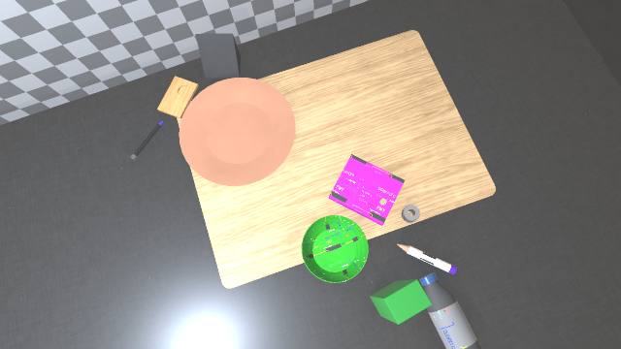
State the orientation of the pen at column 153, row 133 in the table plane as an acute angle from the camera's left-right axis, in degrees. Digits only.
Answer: 57
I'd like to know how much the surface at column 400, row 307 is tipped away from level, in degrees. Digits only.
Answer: 0
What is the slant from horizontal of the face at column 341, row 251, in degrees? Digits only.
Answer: 0
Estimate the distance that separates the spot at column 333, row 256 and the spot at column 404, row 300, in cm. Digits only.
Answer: 21.6
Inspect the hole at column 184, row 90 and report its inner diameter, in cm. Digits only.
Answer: 2.8
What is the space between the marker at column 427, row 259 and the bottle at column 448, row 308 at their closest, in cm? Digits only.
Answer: 2.0
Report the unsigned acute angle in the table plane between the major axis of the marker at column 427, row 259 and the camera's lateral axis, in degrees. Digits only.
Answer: 25
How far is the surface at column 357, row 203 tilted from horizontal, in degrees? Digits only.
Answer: 0
